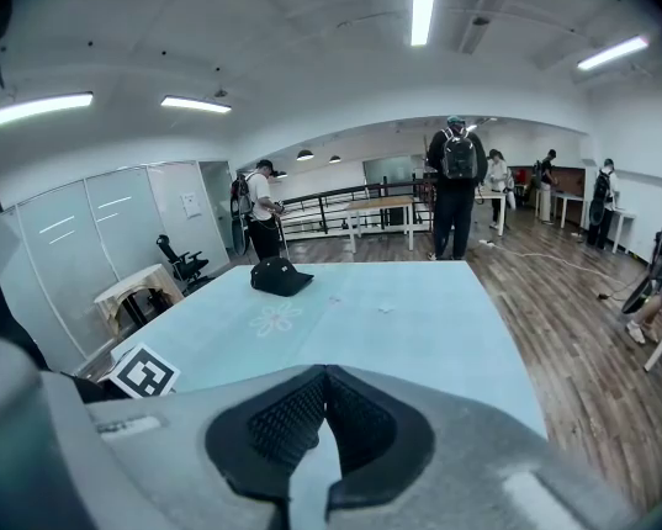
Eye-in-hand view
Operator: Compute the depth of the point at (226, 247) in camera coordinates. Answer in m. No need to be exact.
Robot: Its depth is about 4.23 m.
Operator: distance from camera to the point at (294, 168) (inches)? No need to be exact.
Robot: It's 234 in away.
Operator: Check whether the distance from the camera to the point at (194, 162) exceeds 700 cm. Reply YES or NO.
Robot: NO
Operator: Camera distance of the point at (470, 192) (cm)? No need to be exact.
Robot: Roughly 170 cm.
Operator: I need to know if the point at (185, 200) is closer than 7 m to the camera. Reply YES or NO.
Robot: YES
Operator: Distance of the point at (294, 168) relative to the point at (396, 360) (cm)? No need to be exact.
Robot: About 676 cm, straight-line.
